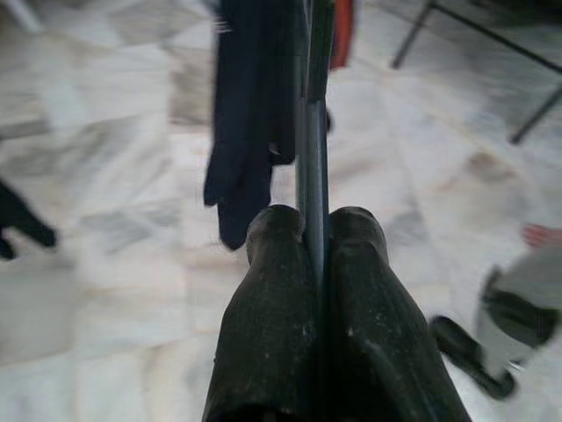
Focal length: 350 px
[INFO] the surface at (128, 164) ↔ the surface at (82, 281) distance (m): 0.31
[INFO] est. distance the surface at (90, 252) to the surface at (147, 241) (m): 0.14
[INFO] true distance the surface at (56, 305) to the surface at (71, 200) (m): 0.26
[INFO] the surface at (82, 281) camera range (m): 0.82
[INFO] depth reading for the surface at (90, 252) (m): 0.84
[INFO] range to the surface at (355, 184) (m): 0.89
